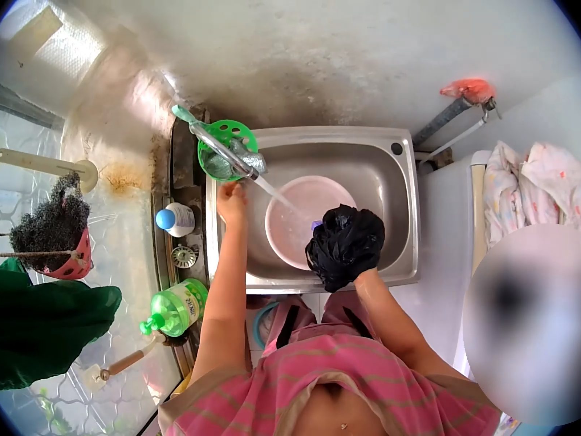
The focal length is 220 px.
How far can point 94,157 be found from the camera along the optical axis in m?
0.313

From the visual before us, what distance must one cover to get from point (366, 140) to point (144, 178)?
2.071ft

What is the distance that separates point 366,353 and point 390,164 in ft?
1.930

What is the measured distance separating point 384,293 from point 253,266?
37.8 cm

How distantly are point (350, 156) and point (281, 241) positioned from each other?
0.381m

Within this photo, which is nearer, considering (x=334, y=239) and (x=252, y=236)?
(x=334, y=239)

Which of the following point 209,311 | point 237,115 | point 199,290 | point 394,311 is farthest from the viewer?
point 237,115

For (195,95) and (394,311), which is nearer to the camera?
(394,311)

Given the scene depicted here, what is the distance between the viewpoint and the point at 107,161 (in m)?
0.356

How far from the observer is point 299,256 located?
0.648 meters

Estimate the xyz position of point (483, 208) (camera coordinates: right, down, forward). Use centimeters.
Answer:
(51.8, -2.3, 43.2)

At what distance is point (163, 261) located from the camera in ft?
1.865

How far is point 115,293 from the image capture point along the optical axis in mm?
304

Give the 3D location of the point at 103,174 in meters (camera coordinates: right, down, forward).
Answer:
(-0.396, -0.091, 0.346)

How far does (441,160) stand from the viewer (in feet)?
3.520

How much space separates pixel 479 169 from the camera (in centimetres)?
44.0

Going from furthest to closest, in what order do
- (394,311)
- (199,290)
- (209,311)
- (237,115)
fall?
(237,115), (199,290), (394,311), (209,311)

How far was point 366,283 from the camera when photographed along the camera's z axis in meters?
0.448

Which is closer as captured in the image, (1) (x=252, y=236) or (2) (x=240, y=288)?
(2) (x=240, y=288)

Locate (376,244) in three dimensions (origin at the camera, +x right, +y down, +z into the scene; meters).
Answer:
(0.170, 0.053, 0.419)

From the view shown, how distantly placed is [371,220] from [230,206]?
299 mm

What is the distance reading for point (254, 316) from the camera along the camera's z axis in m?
1.153

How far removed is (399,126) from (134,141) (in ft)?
3.277
